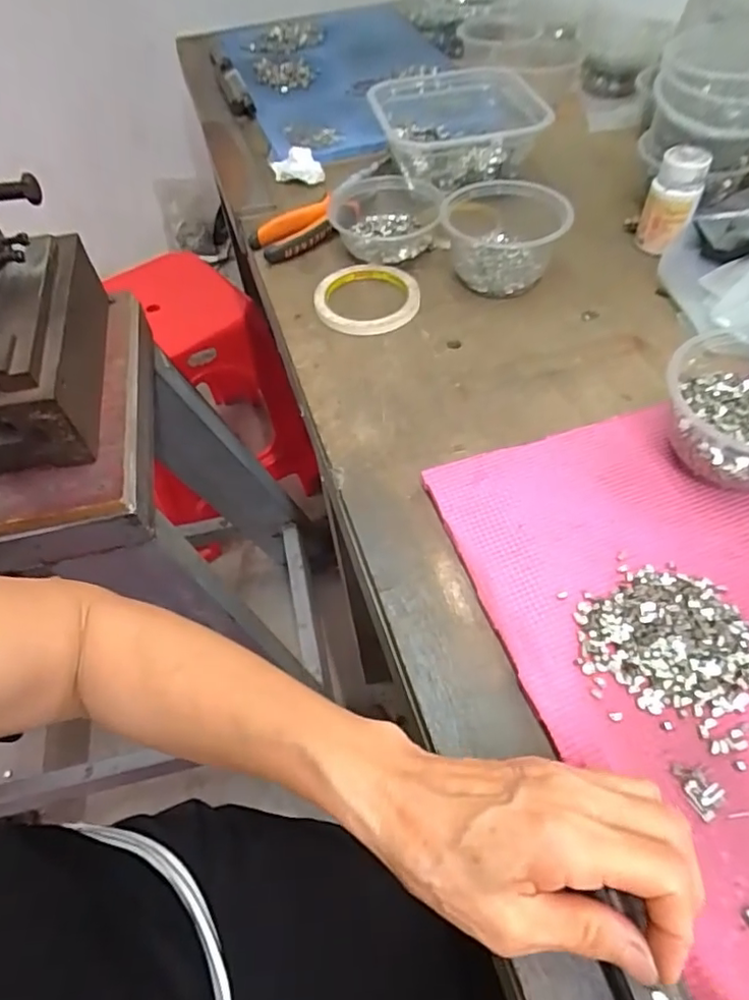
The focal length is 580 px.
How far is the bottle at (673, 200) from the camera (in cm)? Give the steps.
Opposite edges: (694, 145), (650, 255)
True span ≈ 11.2 cm
Apparent span = √((694 − 650)² + (255 − 145)²) = 118 px
Distance = focal length × true span / apparent span = 580 × 11.2 / 118 = 55.1 cm
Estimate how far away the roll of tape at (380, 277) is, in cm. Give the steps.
Opposite edges: (313, 300), (420, 300)
True span ≈ 10.1 cm
Apparent span = 420 − 313 = 107 px
Distance = focal length × true span / apparent span = 580 × 10.1 / 107 = 54.7 cm
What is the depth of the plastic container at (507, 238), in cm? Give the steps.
Opposite edges: (441, 220), (573, 220)
True span ≈ 12.6 cm
Apparent span = 573 − 441 = 132 px
Distance = focal length × true span / apparent span = 580 × 12.6 / 132 = 55.4 cm
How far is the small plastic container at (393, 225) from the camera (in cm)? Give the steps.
Opposite edges: (328, 217), (439, 217)
True span ≈ 11.5 cm
Apparent span = 439 − 328 = 111 px
Distance = focal length × true span / apparent span = 580 × 11.5 / 111 = 60.1 cm
